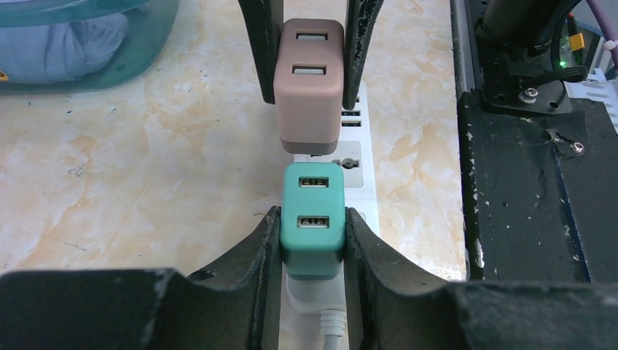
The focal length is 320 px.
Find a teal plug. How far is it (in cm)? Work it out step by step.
Location: (314, 203)
Edge pixels: (281, 220), (345, 220)
Apparent size = 345 − 281 = 64 px
Actual size ≈ 2.4 cm
Depth = focal length × actual size / apparent size = 320 × 2.4 / 64 = 12.0 cm
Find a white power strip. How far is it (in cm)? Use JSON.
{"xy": [353, 154], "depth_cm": 22.4}
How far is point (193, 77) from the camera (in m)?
0.271
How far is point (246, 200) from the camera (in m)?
0.211
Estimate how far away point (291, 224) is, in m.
0.120
